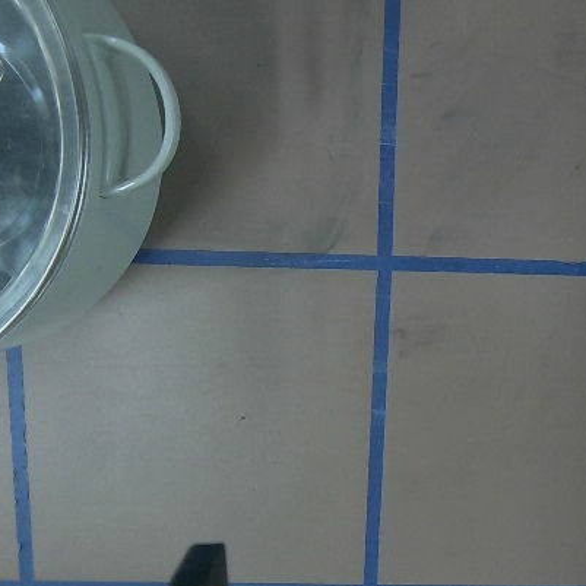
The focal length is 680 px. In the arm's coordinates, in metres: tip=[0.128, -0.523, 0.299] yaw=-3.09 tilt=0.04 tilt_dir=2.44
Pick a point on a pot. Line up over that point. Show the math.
Pot: at (41, 146)
Going straight down, the gripper lands at: (384, 338)
Error right in the picture ≈ -0.193 m
Error up in the picture ≈ 0.123 m
Picture right, in the arm's axes = (cos(yaw), sin(yaw)) = (cos(-3.09), sin(-3.09)) = (-0.999, -0.052)
Picture up, in the arm's axes = (-sin(yaw), cos(yaw)) = (0.052, -0.999)
Move = error right × picture right + error up × picture up = -0.193 × (-0.999, -0.052) + 0.123 × (0.052, -0.999) = (0.199, -0.113) m
Goal = tip + move = (0.128, -0.523) + (0.199, -0.113) = (0.327, -0.636) m
Distance to move = √(0.199² + (-0.113)²) = 0.229 m
Lined up before moving (within 0.02 m)? 0.229 ≥ 0.02, so no
